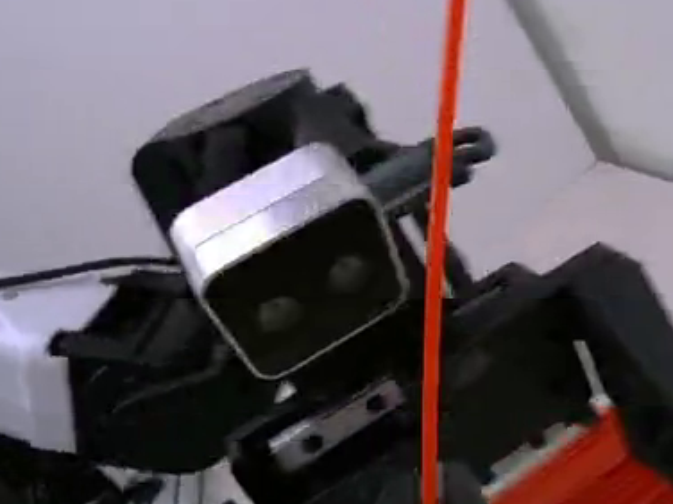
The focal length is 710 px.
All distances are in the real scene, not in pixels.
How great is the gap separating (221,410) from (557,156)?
0.759m

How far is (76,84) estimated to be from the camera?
819mm

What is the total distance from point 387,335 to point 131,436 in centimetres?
12.2

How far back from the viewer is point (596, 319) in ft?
0.577

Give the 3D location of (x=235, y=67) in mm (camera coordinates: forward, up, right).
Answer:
(837, 216, -116)

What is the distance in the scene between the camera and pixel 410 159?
159 mm

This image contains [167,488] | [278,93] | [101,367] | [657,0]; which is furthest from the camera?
[167,488]

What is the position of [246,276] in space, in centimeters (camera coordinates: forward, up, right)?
(14.9, -0.5, -1.8)

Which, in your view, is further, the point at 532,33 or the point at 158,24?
the point at 532,33

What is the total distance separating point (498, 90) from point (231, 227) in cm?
79.8

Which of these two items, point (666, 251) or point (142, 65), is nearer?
point (666, 251)

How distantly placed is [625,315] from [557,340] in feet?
0.077

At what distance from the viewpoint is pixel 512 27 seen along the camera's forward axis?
871 millimetres

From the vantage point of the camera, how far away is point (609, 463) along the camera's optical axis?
1.649 ft

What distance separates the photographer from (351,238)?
0.506ft

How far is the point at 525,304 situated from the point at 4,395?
0.213 meters

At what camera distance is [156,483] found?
87.9 cm

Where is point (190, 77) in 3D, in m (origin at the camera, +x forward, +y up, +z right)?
(0.834, 0.201, -0.165)

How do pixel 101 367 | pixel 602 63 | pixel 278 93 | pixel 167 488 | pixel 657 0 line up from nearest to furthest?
1. pixel 278 93
2. pixel 101 367
3. pixel 657 0
4. pixel 602 63
5. pixel 167 488

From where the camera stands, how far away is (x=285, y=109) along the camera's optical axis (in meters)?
0.230

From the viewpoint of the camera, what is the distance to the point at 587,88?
88.8 centimetres

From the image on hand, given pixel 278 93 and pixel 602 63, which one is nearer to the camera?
pixel 278 93

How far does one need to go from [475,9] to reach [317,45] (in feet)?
0.663
